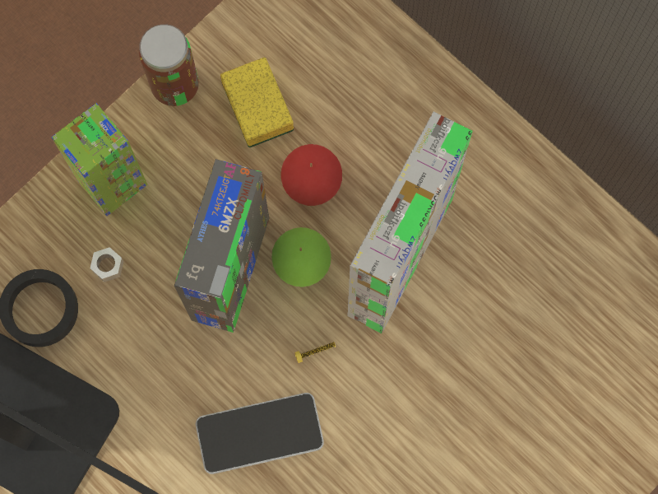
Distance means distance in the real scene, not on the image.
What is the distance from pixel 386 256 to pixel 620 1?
43.3cm

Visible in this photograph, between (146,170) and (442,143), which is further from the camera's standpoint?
(146,170)

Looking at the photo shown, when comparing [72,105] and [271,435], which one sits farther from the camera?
[72,105]

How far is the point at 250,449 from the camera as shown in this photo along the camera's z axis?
1801mm

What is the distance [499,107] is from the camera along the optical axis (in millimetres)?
1928

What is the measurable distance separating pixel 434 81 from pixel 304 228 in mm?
296

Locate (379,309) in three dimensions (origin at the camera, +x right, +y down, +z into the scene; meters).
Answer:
(0.063, 0.078, 1.716)

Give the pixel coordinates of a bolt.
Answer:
[312, 351]

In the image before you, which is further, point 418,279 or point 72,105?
point 72,105

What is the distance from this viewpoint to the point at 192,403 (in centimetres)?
182.5

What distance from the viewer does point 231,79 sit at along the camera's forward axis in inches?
74.90

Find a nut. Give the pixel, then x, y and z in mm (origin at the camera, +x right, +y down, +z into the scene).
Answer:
(99, 258), at (-309, 15, 1860)

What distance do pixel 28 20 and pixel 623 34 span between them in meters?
1.40

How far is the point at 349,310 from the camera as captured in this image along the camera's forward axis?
181.3 centimetres

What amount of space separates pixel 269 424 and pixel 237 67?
49.2 centimetres

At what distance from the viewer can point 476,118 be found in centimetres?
192.4

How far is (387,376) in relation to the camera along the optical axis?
183.3 centimetres

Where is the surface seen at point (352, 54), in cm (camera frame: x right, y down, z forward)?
(3.3, -27.1, 194.8)

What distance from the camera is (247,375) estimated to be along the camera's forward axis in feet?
6.02
